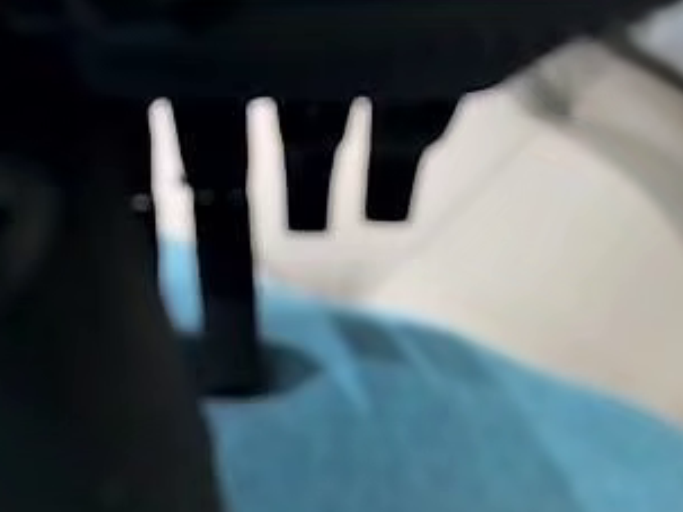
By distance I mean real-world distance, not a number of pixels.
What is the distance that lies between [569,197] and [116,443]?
11.95 inches

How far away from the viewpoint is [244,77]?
0.062 m

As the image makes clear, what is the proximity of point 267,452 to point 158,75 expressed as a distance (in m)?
0.097

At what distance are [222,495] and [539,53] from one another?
0.218ft

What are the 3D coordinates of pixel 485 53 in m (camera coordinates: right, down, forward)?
(0.013, -0.018, 0.062)

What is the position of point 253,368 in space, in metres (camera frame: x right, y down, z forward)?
(-0.018, 0.023, 0.139)

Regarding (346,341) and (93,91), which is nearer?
(93,91)

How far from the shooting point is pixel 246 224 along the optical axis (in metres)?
0.119

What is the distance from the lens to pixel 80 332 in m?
0.064

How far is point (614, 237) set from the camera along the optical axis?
13.11 inches

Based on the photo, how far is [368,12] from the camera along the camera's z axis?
5.5 centimetres

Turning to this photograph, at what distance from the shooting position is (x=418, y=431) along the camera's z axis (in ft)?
0.529

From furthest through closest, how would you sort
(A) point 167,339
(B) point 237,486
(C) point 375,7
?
(B) point 237,486, (A) point 167,339, (C) point 375,7

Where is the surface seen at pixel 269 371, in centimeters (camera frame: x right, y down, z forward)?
(-1.6, 2.5, 14.5)

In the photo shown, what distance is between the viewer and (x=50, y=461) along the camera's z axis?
0.066 m

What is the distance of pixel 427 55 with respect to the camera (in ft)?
0.202

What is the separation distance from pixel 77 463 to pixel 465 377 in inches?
5.08

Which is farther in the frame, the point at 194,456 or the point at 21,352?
the point at 194,456

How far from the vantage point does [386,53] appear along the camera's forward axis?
6.1cm

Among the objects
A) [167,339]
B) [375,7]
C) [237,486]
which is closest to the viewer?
[375,7]

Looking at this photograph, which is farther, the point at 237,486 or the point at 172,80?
the point at 237,486

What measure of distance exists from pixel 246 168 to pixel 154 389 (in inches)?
1.95

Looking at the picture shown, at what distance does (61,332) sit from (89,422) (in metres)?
0.011
